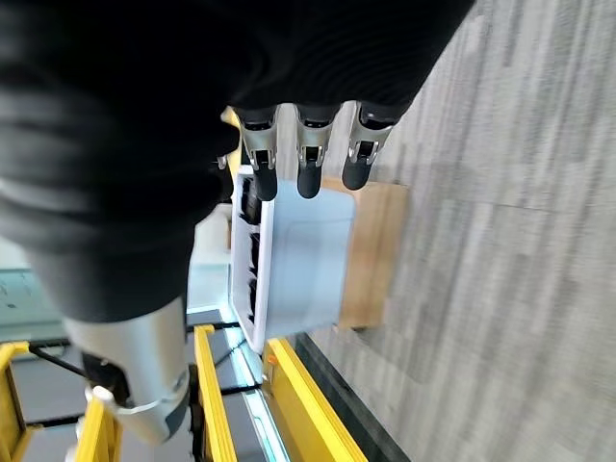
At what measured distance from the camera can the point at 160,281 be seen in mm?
65

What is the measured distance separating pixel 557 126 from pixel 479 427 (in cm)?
56.8

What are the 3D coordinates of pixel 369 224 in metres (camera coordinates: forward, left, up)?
(0.737, -0.184, 0.051)

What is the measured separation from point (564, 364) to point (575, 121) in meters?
0.37

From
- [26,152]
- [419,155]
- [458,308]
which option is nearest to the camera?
[26,152]

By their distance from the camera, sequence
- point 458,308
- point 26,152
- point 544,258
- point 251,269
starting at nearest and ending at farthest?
1. point 26,152
2. point 544,258
3. point 458,308
4. point 251,269

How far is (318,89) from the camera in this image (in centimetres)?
7.0

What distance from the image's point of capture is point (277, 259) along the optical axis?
65.5cm

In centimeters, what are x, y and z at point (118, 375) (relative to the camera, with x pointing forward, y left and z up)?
(7.1, 4.1, -3.0)

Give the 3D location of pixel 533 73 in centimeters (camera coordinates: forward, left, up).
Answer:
(49.6, -39.4, 28.2)

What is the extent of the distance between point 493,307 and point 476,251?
10.9 centimetres

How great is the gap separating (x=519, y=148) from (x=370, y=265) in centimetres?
38.4

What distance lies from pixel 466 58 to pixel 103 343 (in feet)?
2.50

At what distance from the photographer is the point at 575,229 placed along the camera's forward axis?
45.9 centimetres

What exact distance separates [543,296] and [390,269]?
345 millimetres

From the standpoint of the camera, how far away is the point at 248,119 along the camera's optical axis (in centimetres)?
12.3

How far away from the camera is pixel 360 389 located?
96.2 centimetres

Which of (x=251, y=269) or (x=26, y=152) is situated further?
(x=251, y=269)

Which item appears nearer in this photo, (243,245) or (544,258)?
(544,258)

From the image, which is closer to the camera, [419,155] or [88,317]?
[88,317]

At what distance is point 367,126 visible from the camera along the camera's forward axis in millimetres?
123

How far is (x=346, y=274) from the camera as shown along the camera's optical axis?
0.76m

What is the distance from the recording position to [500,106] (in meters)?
0.55
